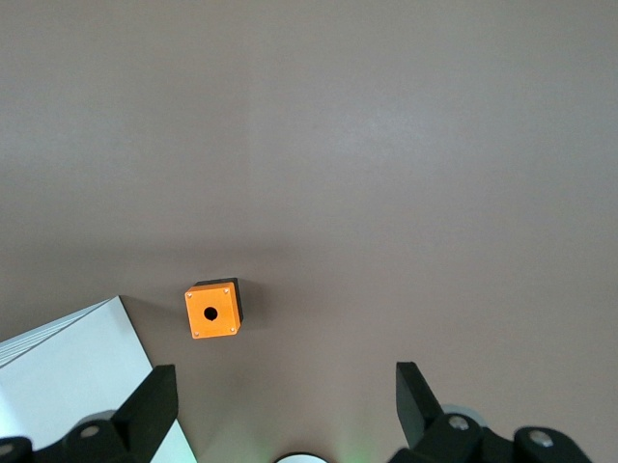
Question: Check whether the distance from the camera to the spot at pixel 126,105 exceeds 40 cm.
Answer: yes

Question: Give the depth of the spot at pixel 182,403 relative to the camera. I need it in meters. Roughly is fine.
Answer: 0.68 m or so.

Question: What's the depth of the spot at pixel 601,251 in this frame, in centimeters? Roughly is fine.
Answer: I'd say 63 cm.

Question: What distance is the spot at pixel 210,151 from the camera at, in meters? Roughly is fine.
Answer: That's 0.61 m.

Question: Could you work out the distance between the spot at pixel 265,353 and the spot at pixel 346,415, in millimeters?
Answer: ~190 mm

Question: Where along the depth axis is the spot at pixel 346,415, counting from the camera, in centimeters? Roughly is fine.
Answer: 68 cm, roughly.

